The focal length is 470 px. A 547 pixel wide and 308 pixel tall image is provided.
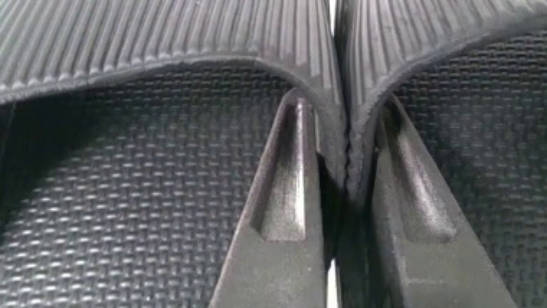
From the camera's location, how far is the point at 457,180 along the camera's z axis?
4.23 inches

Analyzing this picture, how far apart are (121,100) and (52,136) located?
0.02 metres

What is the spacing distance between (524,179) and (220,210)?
2.74 inches

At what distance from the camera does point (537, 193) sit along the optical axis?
0.341ft

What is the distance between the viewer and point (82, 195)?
108 mm

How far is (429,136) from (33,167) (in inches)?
3.59

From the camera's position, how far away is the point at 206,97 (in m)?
0.12

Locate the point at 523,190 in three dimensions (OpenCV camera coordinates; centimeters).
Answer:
(5.7, 0.8, 10.5)

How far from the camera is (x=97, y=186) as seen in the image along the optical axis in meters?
0.11

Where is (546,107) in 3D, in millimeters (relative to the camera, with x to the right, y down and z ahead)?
(68, -12, 113)

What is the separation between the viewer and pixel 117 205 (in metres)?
0.11

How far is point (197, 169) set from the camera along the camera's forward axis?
0.11 meters

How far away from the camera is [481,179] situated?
4.22 inches

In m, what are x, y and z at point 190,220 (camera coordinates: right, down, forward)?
(-0.018, 0.014, 0.105)

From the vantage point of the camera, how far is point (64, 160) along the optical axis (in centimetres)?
11.1

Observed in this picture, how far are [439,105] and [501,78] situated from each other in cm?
1.8
